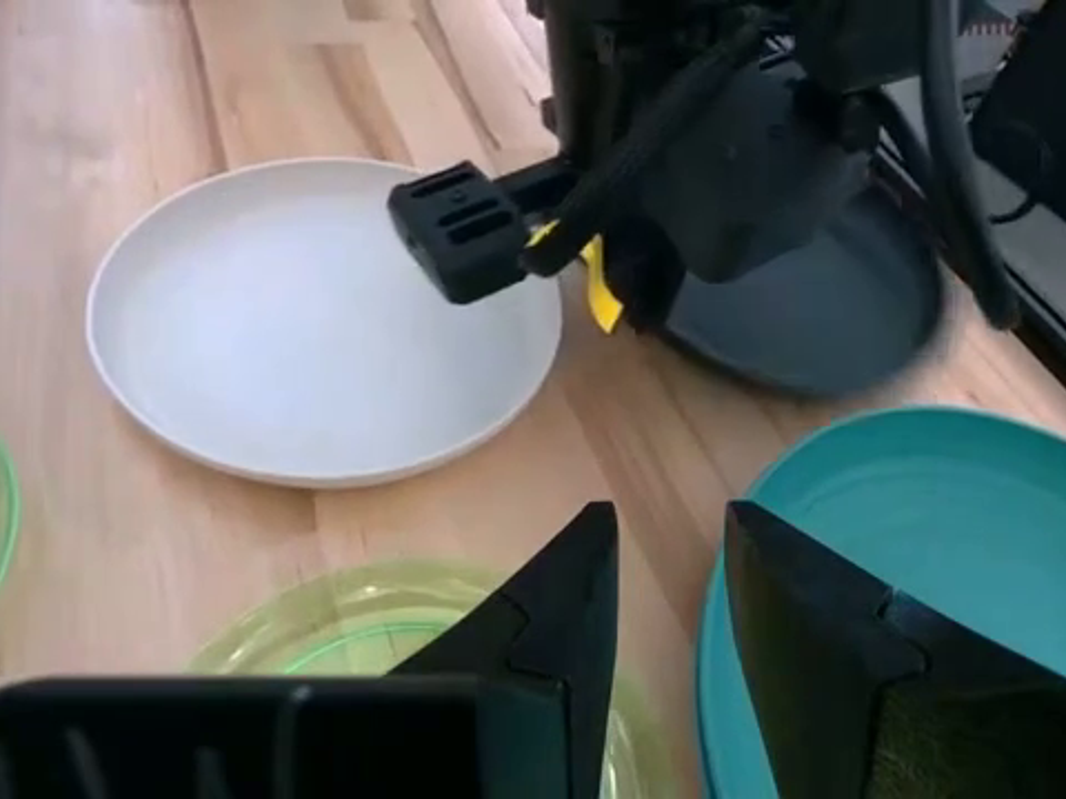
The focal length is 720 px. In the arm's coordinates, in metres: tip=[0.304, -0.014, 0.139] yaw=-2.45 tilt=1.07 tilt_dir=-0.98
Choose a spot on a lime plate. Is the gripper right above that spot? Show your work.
Lime plate: pixel (358, 618)
Going straight down, the gripper lands at: (552, 774)
Error right in the picture ≈ -0.069 m
Error up in the picture ≈ 0.044 m
Picture right, in the arm's axes = (cos(yaw), sin(yaw)) = (cos(-2.45), sin(-2.45)) = (-0.770, -0.638)
Picture up, in the arm's axes = (-sin(yaw), cos(yaw)) = (0.638, -0.770)
Move = error right × picture right + error up × picture up = -0.069 × (-0.770, -0.638) + 0.044 × (0.638, -0.770) = (0.081, 0.010) m
Target = tip + move = (0.304, -0.014) + (0.081, 0.010) = (0.385, -0.004) m
Length of the move = √(0.081² + 0.010²) = 0.082 m
Lined up (within 0.02 m)? 0.082 ≥ 0.02, so no
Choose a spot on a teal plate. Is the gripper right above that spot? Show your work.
Teal plate: pixel (1000, 522)
Going straight down, the gripper lands at: (552, 774)
Error right in the picture ≈ 0.185 m
Error up in the picture ≈ 0.103 m
Picture right, in the arm's axes = (cos(yaw), sin(yaw)) = (cos(-2.45), sin(-2.45)) = (-0.770, -0.638)
Picture up, in the arm's axes = (-sin(yaw), cos(yaw)) = (0.638, -0.770)
Move = error right × picture right + error up × picture up = 0.185 × (-0.770, -0.638) + 0.103 × (0.638, -0.770) = (-0.077, -0.197) m
Target = tip + move = (0.304, -0.014) + (-0.077, -0.197) = (0.227, -0.211) m
Length of the move = √((-0.077)² + (-0.197)²) = 0.212 m
Lined up (within 0.02 m)? 0.212 ≥ 0.02, so no
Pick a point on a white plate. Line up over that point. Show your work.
White plate: pixel (285, 351)
Going straight down, the gripper lands at: (552, 774)
Error right in the picture ≈ -0.123 m
Error up in the picture ≈ 0.155 m
Picture right, in the arm's axes = (cos(yaw), sin(yaw)) = (cos(-2.45), sin(-2.45)) = (-0.770, -0.638)
Picture up, in the arm's axes = (-sin(yaw), cos(yaw)) = (0.638, -0.770)
Move = error right × picture right + error up × picture up = -0.123 × (-0.770, -0.638) + 0.155 × (0.638, -0.770) = (0.194, -0.041) m
Target = tip + move = (0.304, -0.014) + (0.194, -0.041) = (0.498, -0.055) m
Length of the move = √(0.194² + (-0.041)²) = 0.198 m
Lined up already (within 0.02 m)? 0.198 ≥ 0.02, so no
